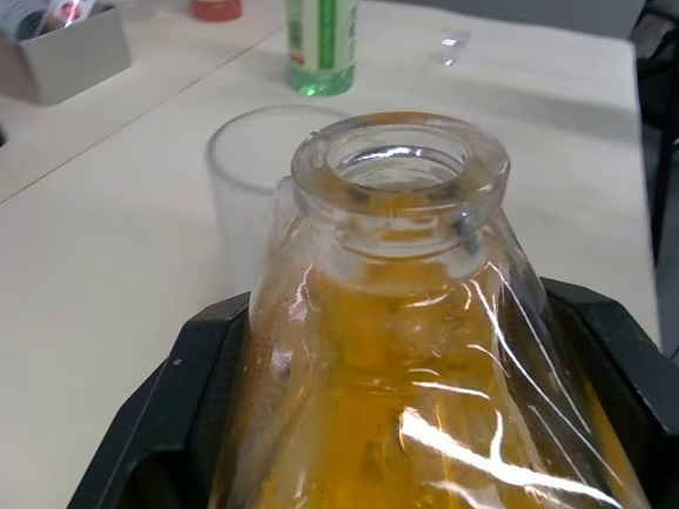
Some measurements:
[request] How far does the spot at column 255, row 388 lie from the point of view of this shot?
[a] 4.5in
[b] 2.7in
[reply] b
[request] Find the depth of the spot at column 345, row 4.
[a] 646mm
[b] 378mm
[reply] b
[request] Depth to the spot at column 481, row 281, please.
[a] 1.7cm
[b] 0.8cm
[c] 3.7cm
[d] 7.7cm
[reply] d
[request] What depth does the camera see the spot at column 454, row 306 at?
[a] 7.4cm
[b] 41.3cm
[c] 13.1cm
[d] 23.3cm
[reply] a
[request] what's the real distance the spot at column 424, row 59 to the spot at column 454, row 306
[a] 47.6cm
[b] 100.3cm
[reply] a
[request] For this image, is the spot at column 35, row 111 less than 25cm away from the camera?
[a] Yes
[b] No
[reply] b
